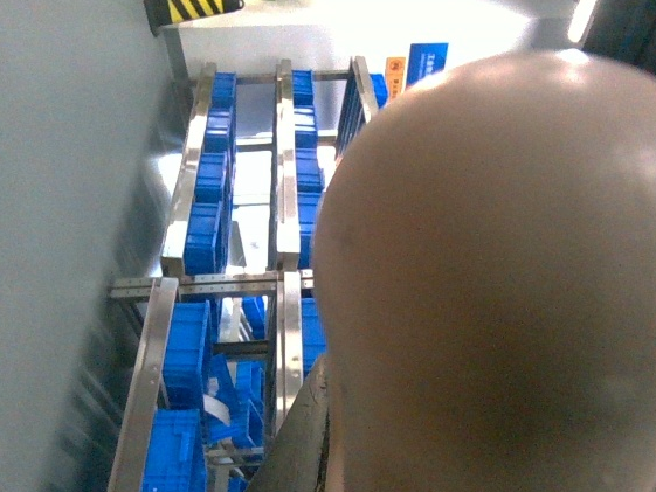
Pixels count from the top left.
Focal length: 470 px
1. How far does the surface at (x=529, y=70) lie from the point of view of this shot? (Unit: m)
0.065 m
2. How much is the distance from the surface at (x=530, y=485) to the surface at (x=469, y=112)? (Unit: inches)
2.0 in
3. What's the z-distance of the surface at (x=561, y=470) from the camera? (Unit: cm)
6.0 cm
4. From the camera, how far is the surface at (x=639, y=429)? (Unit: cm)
5.9 cm
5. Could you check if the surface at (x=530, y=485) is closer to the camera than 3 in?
yes
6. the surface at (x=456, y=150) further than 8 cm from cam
no
